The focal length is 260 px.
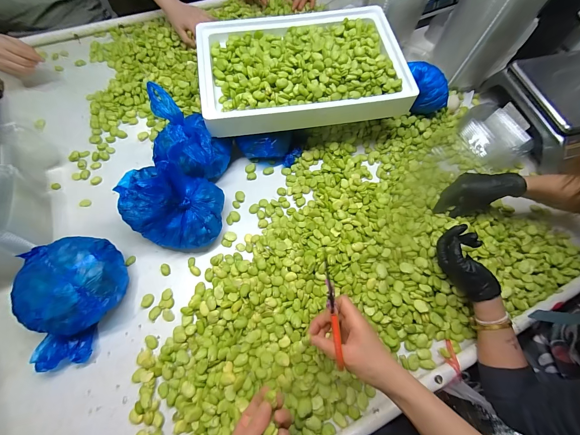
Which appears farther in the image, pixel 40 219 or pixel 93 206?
pixel 93 206

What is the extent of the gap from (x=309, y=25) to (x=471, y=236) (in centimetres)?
59.7

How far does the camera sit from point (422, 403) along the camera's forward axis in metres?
0.314

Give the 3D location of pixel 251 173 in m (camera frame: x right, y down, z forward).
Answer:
(-0.091, -0.105, 0.615)

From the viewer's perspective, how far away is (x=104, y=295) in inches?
16.87

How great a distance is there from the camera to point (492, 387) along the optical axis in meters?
0.449

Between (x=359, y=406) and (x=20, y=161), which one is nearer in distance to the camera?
(x=359, y=406)

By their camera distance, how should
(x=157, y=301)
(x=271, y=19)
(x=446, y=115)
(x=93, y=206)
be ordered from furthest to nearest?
(x=446, y=115) → (x=271, y=19) → (x=93, y=206) → (x=157, y=301)

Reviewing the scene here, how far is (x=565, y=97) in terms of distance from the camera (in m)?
0.970

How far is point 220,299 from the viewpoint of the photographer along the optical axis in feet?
1.564

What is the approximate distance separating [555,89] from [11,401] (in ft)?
5.638

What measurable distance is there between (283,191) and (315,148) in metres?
0.144

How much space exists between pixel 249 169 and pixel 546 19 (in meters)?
0.981

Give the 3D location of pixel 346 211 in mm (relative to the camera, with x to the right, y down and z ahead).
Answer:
(124, -12, 572)

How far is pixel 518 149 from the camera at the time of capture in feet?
2.198

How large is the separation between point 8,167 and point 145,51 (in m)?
0.481

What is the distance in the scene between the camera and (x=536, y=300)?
526 millimetres

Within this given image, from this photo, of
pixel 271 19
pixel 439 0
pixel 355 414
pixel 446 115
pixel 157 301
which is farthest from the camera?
pixel 439 0

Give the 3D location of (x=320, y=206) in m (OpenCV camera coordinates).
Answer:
(0.068, -0.024, 0.578)

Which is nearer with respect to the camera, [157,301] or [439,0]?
[157,301]

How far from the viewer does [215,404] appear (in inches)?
16.42

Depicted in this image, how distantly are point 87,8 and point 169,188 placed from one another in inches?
35.70

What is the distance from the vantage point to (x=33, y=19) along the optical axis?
761mm
